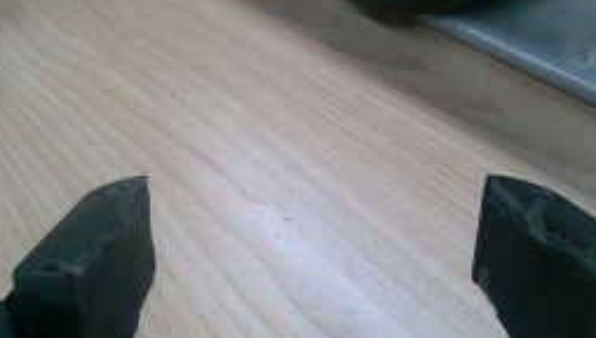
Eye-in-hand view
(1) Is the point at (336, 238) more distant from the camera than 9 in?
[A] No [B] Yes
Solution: A
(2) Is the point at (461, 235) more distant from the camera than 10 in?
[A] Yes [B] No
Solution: B
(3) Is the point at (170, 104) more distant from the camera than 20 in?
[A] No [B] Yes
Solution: A
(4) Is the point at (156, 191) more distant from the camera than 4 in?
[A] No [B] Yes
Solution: B
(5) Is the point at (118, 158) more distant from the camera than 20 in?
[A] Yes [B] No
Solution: B
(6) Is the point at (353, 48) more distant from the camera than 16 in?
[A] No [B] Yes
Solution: A
